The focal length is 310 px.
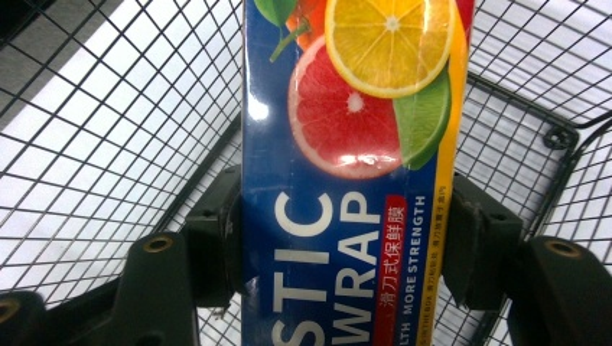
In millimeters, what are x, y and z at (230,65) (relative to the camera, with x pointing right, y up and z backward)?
(-57, 81, -235)

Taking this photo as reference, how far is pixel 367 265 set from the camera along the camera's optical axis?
0.068 metres

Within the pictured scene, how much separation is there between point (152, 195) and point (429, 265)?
0.198 metres

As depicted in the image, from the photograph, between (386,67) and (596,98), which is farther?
(596,98)

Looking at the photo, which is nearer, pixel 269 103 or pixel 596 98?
pixel 269 103

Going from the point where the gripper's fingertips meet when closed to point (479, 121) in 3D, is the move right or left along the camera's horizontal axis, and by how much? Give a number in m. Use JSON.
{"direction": "right", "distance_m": 0.110}

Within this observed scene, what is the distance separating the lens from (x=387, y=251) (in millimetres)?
68

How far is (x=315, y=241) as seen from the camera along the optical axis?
0.068 m

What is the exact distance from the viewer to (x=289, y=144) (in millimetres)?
67

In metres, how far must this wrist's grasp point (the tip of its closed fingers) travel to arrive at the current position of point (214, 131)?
0.139

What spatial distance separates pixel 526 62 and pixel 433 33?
0.209 meters

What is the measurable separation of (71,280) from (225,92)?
162 mm

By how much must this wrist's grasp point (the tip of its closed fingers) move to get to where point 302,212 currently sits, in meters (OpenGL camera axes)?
(-0.009, -0.002, 0.044)

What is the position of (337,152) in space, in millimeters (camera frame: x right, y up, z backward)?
(7, 4, -66)

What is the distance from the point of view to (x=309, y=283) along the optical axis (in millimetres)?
70

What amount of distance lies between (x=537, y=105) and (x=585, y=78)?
4.4cm

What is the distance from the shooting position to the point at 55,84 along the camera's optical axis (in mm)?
238

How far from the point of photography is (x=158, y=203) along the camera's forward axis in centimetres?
21.7

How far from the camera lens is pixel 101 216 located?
214 mm

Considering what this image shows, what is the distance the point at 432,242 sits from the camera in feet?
0.224

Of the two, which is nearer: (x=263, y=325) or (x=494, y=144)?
(x=263, y=325)

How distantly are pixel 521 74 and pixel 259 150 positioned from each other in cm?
22.9

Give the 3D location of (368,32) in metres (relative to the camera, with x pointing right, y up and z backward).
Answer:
(0.013, 0.028, -0.062)

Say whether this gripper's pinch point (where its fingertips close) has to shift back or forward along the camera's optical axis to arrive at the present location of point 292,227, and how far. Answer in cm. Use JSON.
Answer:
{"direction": "back", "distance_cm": 4.4}
